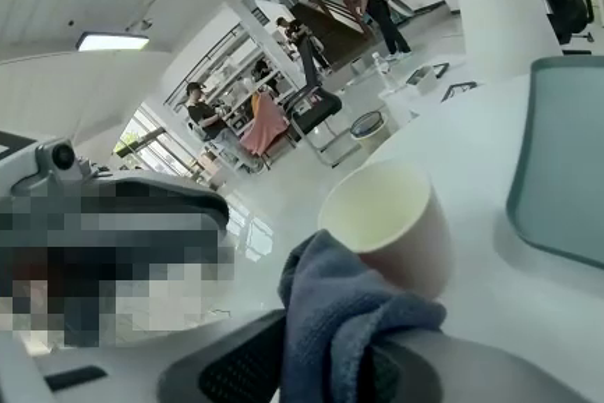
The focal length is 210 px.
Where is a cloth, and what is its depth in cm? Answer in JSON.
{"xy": [271, 124], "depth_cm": 272.9}
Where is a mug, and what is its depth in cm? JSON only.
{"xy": [413, 248], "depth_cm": 11.2}
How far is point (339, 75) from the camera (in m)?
3.640
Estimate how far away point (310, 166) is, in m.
2.166
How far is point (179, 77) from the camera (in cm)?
409.9
